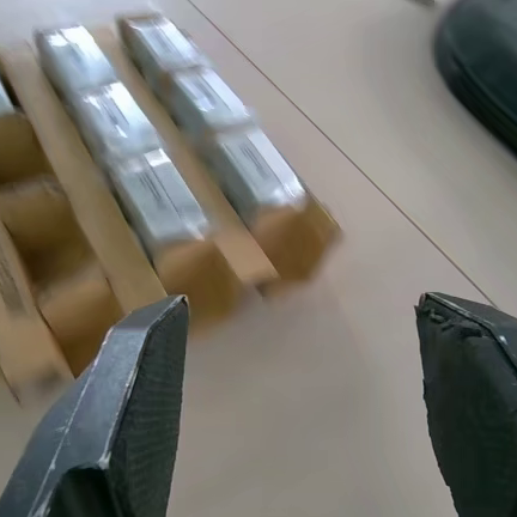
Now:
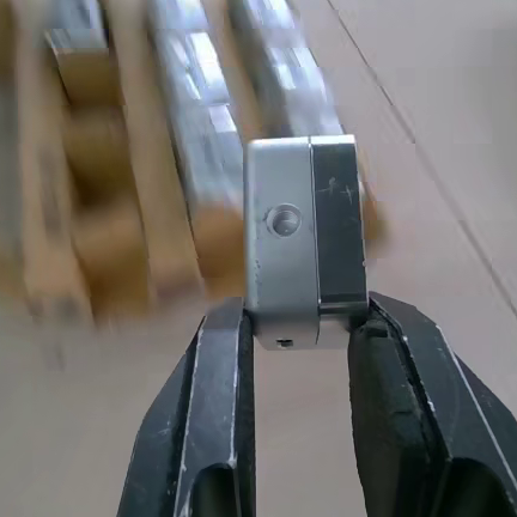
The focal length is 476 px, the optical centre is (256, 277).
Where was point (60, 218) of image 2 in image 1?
[20, 293]
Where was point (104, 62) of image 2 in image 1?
[17, 125]
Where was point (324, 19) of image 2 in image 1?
[216, 41]
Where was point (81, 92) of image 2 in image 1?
[1, 160]
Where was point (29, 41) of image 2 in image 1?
out of view
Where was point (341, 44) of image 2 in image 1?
[238, 62]
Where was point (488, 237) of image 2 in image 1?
[419, 210]
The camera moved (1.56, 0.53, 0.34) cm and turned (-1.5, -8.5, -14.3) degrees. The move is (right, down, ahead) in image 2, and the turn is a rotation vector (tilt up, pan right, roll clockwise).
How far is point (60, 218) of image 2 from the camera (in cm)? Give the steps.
Same point in image 1: (20, 293)
Lens distortion: small
With the camera's turn undone = (20, 293) rotated by (1.5, 8.5, 14.3) degrees = (106, 233)
Parallax in x = 106 - 60 = 46 px
Pixels from centre = 106 - 256 = -150 px
Depth = (focal length * move right - pixels from centre * move ahead) / parallax = (476 * 1.56 - (-150) * 0.34) / 46 = (742.56 - (-51)) / 46 = 793.56 / 46 = 17.3 cm
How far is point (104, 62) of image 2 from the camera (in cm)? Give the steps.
Same point in image 1: (17, 125)
Lens distortion: small
With the camera's turn undone = (17, 125) rotated by (1.5, 8.5, 14.3) degrees = (141, 76)
Parallax in x = 141 - 104 = 37 px
Pixels from centre = 141 - 256 = -115 px
Depth = (focal length * move right - pixels from centre * move ahead) / parallax = (476 * 1.56 - (-115) * 0.34) / 37 = (742.56 - (-39.1)) / 37 = 781.66 / 37 = 21.1 cm
